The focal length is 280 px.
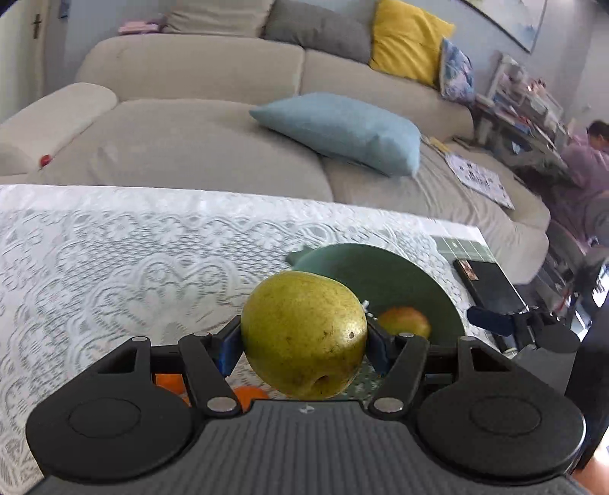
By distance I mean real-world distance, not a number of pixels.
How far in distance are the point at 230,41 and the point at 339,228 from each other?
0.955 metres

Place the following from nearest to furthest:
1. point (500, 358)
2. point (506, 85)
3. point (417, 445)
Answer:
1. point (417, 445)
2. point (500, 358)
3. point (506, 85)

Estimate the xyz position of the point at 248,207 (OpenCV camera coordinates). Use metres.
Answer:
(-0.095, -0.078, 0.462)

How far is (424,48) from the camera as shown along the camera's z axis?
1.005 m

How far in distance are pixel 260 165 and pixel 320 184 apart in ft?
0.460

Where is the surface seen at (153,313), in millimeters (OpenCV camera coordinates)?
(-169, 66, 278)

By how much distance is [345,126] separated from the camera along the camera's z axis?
0.641 m

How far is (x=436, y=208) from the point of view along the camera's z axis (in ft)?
2.230

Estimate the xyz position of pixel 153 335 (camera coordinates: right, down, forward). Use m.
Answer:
(-0.160, 0.085, 0.260)

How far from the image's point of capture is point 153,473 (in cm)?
3.6

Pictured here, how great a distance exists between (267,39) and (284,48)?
0.303ft

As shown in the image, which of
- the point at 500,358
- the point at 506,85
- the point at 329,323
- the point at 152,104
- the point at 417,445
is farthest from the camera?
the point at 506,85

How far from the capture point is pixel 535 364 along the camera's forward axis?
0.431 feet

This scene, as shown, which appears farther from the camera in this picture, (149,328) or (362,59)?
(362,59)

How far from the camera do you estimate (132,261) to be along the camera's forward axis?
320 mm

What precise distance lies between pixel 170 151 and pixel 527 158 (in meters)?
1.623

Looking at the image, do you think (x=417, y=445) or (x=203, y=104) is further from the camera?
(x=203, y=104)

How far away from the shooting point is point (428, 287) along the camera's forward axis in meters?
0.310

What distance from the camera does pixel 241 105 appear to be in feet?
2.839

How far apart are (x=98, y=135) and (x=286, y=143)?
0.508m

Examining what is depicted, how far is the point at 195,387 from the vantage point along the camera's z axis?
66mm

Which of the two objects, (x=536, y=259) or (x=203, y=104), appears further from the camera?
(x=536, y=259)

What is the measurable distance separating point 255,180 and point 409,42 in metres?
1.094
